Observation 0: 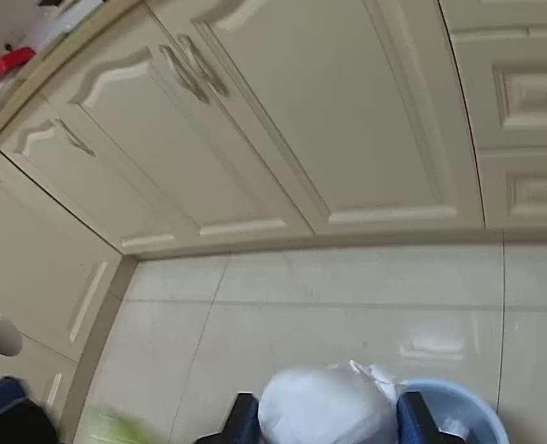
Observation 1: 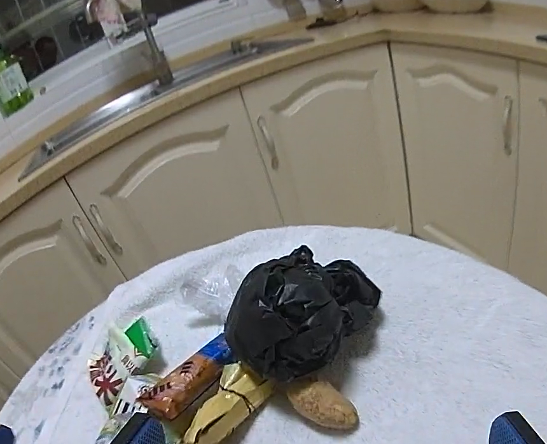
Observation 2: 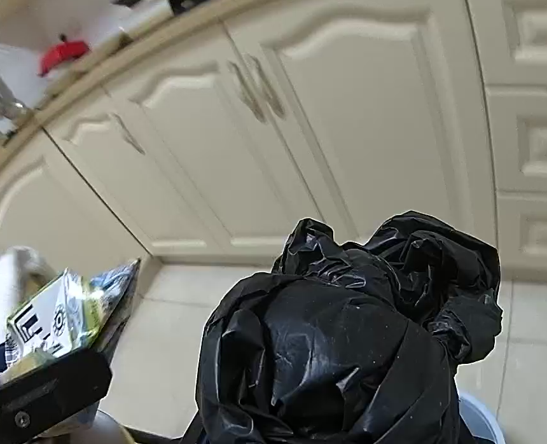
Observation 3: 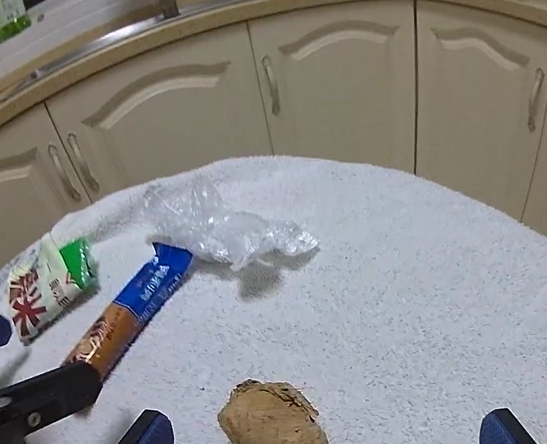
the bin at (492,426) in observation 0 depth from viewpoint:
406 millimeters
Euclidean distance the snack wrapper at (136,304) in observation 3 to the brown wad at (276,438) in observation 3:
113 millimeters
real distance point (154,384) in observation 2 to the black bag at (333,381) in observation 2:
1193 millimeters
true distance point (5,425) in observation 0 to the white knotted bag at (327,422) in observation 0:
98 millimeters
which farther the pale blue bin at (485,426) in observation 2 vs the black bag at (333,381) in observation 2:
the pale blue bin
